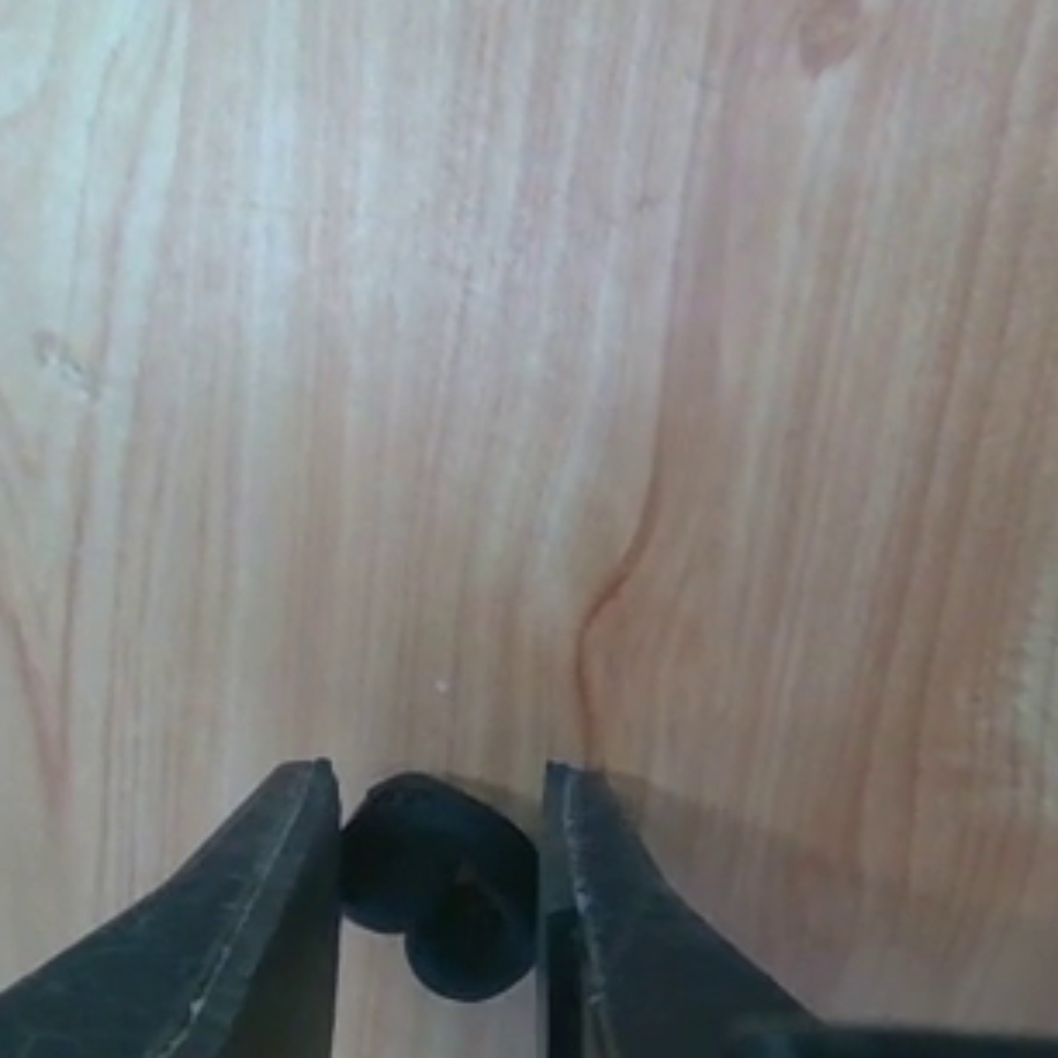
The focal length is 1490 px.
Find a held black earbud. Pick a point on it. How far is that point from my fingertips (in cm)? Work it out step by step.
Where the fingertips would meet: pixel (416, 818), depth ≈ 14.9 cm
Held black earbud: pixel (437, 873), depth ≈ 15.0 cm
Forward = object depth − fingertip depth = 15.0 − 14.9 = 0.1 cm
Right of the fingertips ≈ 0.2 cm
Down from the fingertips ≈ 0.6 cm
Total distance = √(forward² + right² + down²) = √(0.1² + 0.2² + 0.6²) = 0.6 cm
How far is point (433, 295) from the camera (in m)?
0.141
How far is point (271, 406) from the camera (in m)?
0.150
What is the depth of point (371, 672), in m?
0.156
